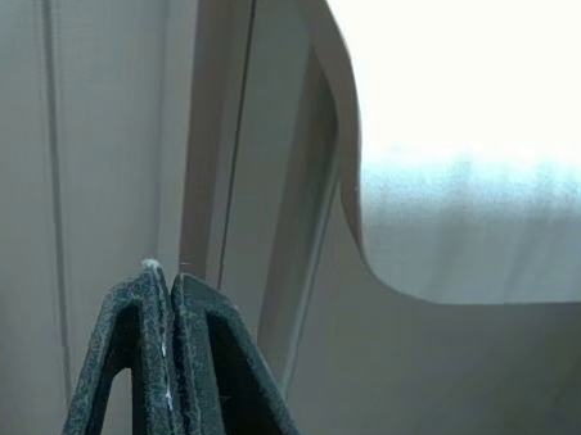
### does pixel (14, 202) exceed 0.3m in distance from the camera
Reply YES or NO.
YES

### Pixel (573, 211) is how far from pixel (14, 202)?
0.521m

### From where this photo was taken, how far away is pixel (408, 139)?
0.259m

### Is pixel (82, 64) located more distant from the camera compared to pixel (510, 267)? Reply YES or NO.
YES

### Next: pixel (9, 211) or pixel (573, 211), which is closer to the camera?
pixel (573, 211)

